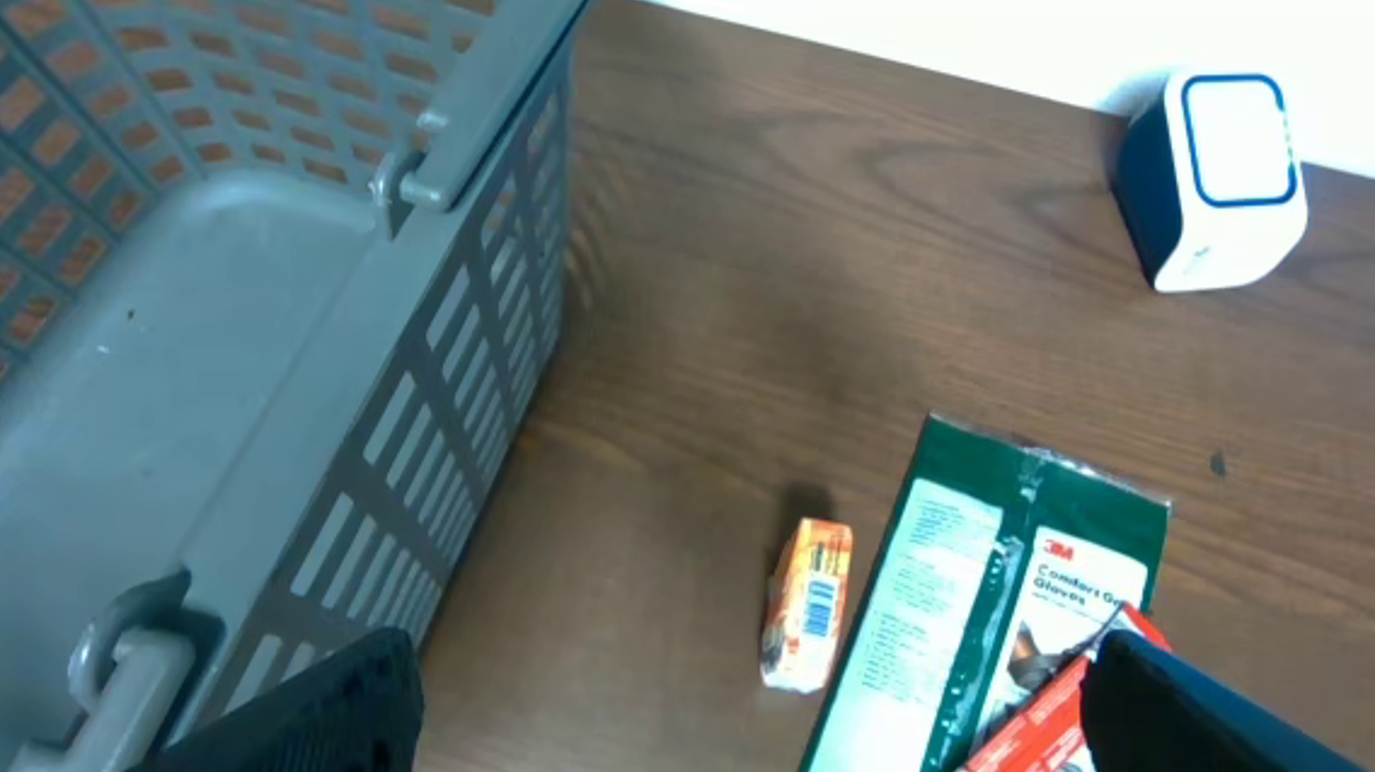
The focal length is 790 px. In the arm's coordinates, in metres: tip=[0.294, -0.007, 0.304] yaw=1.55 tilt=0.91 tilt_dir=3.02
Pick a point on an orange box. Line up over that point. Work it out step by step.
Orange box: pixel (807, 586)
Going straight down, the gripper lands at: (649, 741)
Gap right in the picture ≈ 0.067 m
Gap up in the picture ≈ 0.066 m
Picture right, in the arm's axes = (cos(yaw), sin(yaw)) = (cos(1.55), sin(1.55)) = (0.021, 1.000)
Picture up, in the arm's axes = (-sin(yaw), cos(yaw)) = (-1.000, 0.021)
Move = gap right · picture right + gap up · picture up = 0.067 · (0.021, 1.000) + 0.066 · (-1.000, 0.021) = (-0.065, 0.068) m
Goal = tip + move = (0.294, -0.007) + (-0.065, 0.068) = (0.229, 0.061) m
Length of the move = √((-0.065)² + 0.068²) = 0.094 m
Already lined up (within 0.02 m)? 0.094 ≥ 0.02, so no
